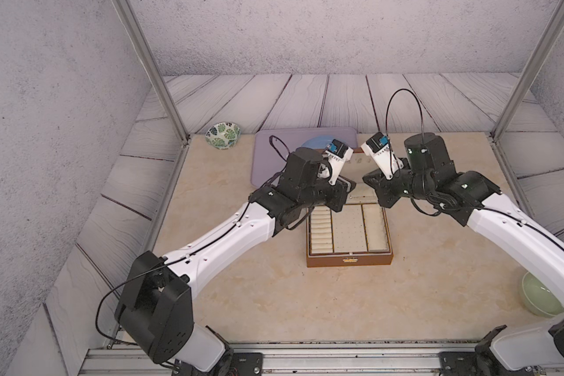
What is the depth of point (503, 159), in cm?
121.6
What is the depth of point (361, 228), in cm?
91.7
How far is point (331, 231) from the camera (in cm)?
91.1
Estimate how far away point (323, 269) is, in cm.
90.1
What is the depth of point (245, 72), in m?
1.074
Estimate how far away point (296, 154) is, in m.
0.623
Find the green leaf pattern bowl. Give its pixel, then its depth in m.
(222, 135), 1.218 m
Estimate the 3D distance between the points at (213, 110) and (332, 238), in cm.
64.1
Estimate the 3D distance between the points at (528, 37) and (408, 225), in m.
0.661
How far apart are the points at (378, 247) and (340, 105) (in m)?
0.513
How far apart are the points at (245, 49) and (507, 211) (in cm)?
83.8
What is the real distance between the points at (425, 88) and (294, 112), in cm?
45.8
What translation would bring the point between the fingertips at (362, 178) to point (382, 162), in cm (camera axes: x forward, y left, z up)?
-9.6, -2.7, 3.9
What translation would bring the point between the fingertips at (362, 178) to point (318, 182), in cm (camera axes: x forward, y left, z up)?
-9.7, 10.0, -0.1
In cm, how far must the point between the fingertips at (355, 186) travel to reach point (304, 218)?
15.4
